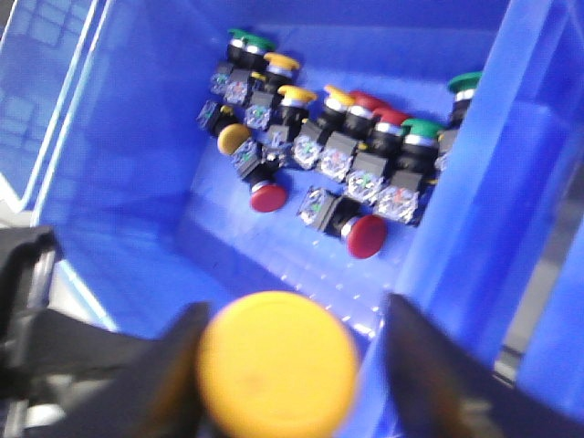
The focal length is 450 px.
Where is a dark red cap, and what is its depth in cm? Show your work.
Position in the image: (392, 116)
Edge pixels: (373, 111), (404, 119)
Size in the image = sqrt((404 - 373)^2 + (119 - 111)^2) = 32 px
Real size ≈ 2.5 cm
Distance from the camera = focal length * real size / size in the image = 450 * 2.5 / 32 = 35.2 cm
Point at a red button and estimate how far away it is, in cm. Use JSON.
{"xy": [368, 234], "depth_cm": 36.1}
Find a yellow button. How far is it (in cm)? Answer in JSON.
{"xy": [278, 364], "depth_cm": 9.3}
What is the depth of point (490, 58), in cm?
17.0
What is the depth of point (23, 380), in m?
0.15
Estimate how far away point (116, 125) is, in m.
0.49
